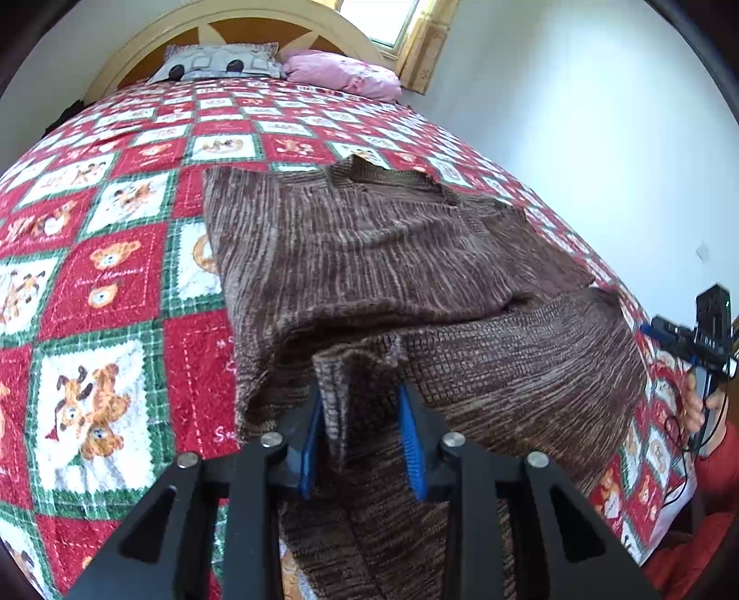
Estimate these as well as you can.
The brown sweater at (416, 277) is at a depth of 0.19 m.
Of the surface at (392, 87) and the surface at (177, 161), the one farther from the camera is the surface at (392, 87).
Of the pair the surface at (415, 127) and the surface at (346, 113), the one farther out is the surface at (415, 127).
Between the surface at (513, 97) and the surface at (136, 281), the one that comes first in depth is the surface at (136, 281).
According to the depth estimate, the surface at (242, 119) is 0.35 m from the camera.
